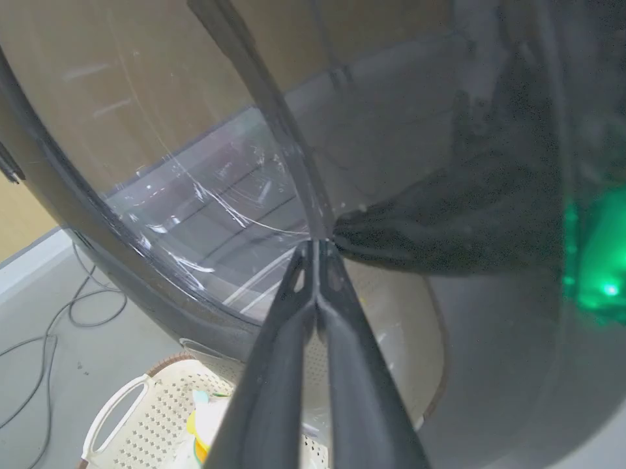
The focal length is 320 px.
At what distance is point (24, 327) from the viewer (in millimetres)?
765

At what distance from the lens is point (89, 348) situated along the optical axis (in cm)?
69.4

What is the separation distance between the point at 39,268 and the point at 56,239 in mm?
95

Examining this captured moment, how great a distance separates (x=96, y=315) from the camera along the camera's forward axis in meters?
0.761

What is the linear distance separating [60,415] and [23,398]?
4.63 inches

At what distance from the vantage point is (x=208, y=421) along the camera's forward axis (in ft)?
1.341

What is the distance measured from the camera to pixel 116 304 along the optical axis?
776 millimetres

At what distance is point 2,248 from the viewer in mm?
827

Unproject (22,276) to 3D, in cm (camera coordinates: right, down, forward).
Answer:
(-84.4, 12.3, 89.6)

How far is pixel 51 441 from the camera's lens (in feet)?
1.824

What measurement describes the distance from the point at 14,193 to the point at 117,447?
77.9 cm

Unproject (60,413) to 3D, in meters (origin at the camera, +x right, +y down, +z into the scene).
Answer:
(-0.486, 0.346, 0.593)

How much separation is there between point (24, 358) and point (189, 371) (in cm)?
51.7

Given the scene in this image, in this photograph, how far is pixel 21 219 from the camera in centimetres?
85.1

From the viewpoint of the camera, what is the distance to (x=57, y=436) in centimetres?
56.1

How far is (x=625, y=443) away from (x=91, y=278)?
1143mm

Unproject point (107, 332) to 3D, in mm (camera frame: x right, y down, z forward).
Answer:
(-468, 224, 718)

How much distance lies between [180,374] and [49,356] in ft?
1.453
